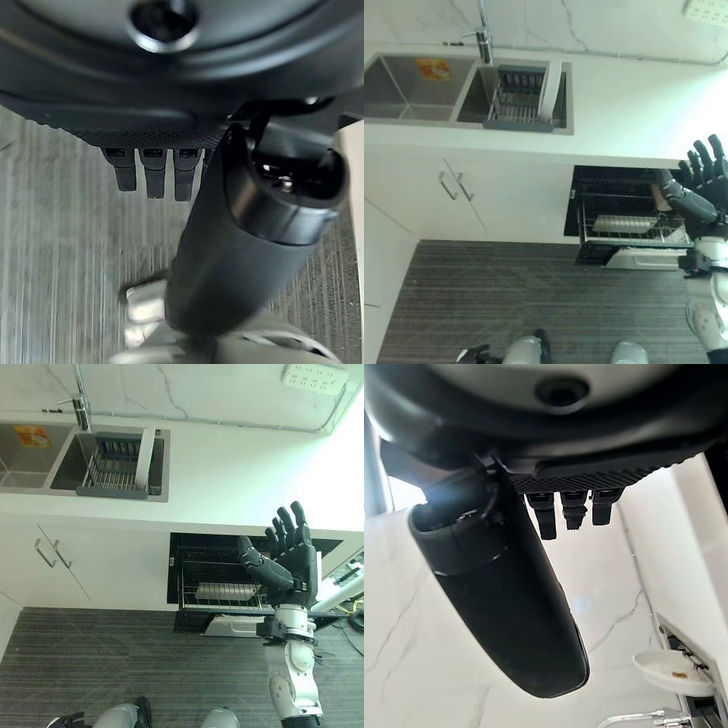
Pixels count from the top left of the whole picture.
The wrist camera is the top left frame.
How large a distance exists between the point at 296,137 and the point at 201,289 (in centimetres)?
6.3

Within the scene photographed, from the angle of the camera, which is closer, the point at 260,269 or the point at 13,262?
the point at 260,269

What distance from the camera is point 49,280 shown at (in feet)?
1.773

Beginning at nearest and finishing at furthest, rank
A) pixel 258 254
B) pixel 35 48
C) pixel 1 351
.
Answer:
pixel 35 48 → pixel 258 254 → pixel 1 351

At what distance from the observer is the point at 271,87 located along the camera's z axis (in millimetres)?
59

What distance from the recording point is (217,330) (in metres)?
0.096

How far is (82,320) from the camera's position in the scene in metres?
0.541

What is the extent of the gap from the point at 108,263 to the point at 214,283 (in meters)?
0.543

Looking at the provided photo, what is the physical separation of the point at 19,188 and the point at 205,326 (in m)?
0.595

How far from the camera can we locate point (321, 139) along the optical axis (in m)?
0.063

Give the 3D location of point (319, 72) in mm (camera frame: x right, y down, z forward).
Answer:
(31, -25, 55)

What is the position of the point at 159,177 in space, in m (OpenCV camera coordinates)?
(-0.015, -0.003, 0.149)

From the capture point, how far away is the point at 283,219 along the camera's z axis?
0.207ft

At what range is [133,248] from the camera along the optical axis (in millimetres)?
572

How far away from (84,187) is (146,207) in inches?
6.26

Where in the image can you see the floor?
[22,226]

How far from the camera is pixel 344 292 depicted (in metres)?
0.631

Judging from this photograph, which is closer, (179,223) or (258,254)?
(258,254)
